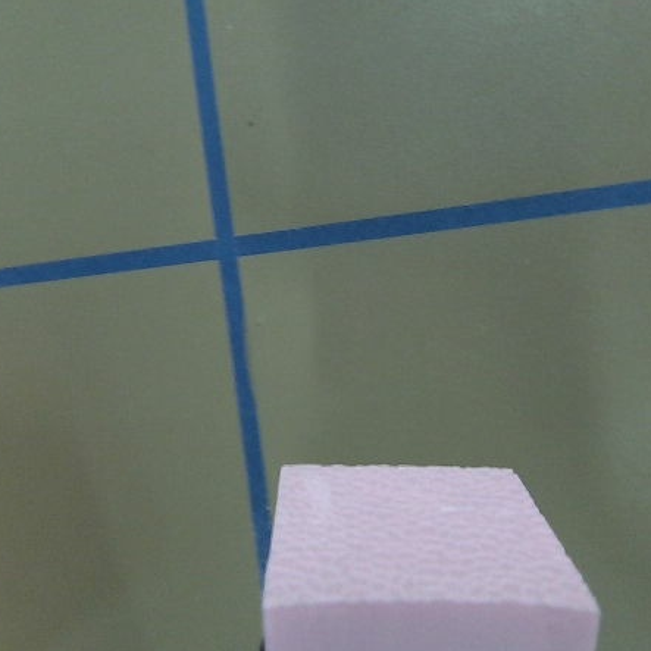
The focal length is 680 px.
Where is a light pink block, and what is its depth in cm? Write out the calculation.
Position in the image: (398, 560)
Endpoints: (269, 560), (569, 560)
Apparent size = 569 - 269 = 300 px
Physical size ≈ 4.3 cm
Depth = focal length * physical size / apparent size = 680 * 4.3 / 300 = 9.7 cm
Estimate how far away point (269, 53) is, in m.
0.320
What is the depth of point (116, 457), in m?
0.351
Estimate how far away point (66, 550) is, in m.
0.361
